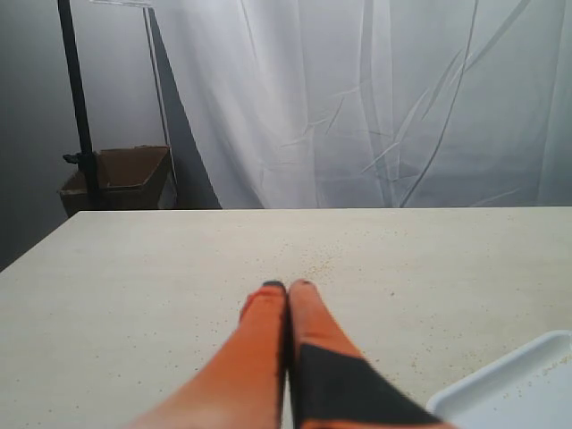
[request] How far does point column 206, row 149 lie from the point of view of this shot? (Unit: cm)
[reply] approximately 96.4 cm
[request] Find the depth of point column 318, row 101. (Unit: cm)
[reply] approximately 87.3 cm
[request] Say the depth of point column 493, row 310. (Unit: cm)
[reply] approximately 46.7 cm
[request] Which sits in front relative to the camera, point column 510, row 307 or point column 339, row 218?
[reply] point column 510, row 307
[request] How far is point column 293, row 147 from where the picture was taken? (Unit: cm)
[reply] approximately 90.9 cm
